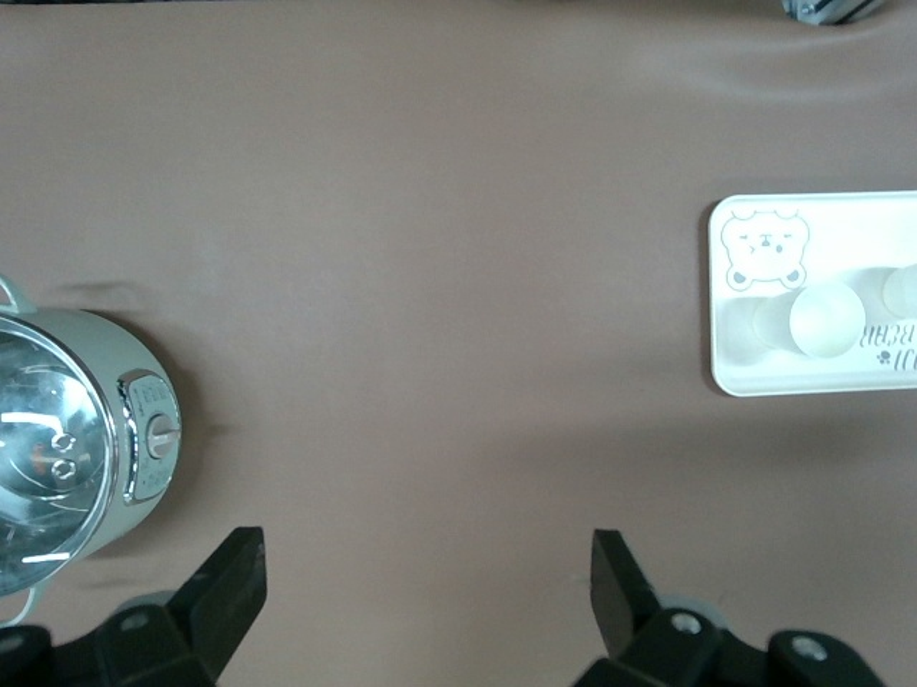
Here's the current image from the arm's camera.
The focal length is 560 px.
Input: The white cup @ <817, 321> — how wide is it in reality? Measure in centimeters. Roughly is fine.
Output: Around 7 centimeters
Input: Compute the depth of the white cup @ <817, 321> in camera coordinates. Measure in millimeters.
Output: Around 530 millimeters
